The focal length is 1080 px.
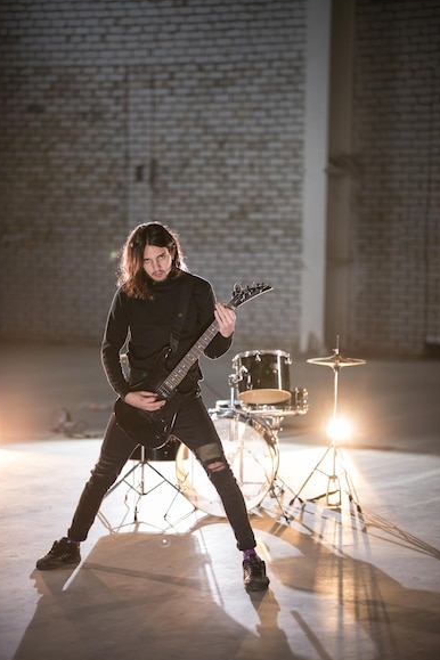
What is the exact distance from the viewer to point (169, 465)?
26.0 feet

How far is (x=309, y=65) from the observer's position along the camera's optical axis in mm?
14741

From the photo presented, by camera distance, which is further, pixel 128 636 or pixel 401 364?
pixel 401 364

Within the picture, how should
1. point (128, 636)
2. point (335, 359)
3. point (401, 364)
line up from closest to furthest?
point (128, 636)
point (335, 359)
point (401, 364)

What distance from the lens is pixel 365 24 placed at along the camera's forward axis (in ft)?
48.4

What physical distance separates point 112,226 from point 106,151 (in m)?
1.10

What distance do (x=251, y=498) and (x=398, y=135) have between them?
30.5ft

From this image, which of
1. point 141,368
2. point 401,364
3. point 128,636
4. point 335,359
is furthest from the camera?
point 401,364

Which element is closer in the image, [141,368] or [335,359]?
[141,368]

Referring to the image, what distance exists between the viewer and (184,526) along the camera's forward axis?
20.5 feet

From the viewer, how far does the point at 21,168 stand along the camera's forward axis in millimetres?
16231

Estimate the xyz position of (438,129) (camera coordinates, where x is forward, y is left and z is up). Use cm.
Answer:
(1458, -296, 272)

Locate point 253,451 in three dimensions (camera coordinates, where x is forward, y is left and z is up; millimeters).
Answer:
(6554, -205, -744)

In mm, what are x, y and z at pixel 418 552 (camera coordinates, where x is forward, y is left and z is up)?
(5748, -1066, -1191)

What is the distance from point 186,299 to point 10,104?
11775 mm

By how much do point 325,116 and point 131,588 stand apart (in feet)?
34.9

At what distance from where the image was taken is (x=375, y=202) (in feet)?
49.3

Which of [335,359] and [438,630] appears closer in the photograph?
[438,630]

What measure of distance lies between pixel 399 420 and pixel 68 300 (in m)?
7.54

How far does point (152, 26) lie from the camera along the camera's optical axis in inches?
609

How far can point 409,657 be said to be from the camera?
4.26m

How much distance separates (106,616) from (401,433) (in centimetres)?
496

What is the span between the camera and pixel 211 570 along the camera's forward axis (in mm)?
5402
